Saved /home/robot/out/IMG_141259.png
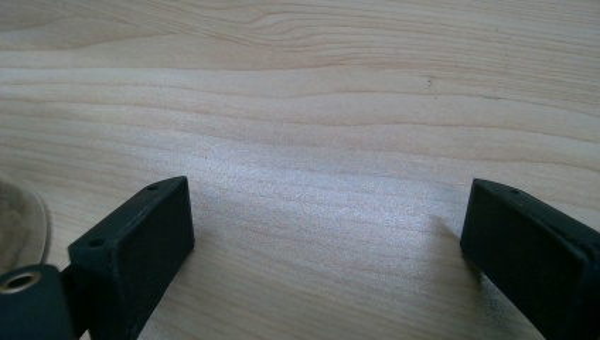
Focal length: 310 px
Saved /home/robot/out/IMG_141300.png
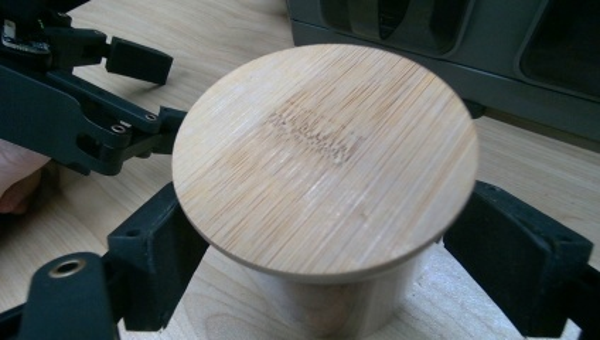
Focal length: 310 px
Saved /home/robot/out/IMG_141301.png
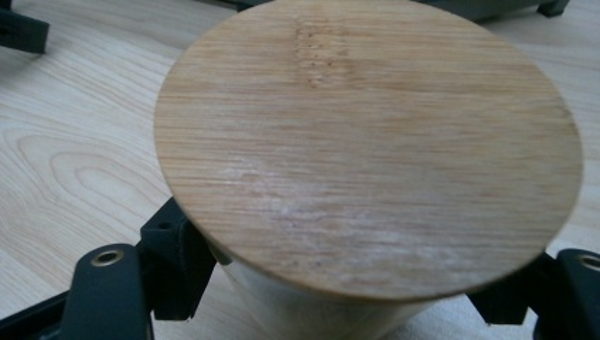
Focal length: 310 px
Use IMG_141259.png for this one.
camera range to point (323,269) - 9.4 centimetres
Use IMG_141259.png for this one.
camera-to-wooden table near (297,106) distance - 12.5 centimetres
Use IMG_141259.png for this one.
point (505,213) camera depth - 7.0 centimetres
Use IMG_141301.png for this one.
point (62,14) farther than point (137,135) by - 8.7 centimetres
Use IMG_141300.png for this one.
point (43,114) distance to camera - 11.5 centimetres
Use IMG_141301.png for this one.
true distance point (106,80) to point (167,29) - 6.7 centimetres
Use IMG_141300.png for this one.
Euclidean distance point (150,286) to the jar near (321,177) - 4.2 centimetres
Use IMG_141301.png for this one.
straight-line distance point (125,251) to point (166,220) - 1.2 centimetres
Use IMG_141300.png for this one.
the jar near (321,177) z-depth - 6.3 centimetres
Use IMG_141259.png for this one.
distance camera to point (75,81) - 13.1 centimetres
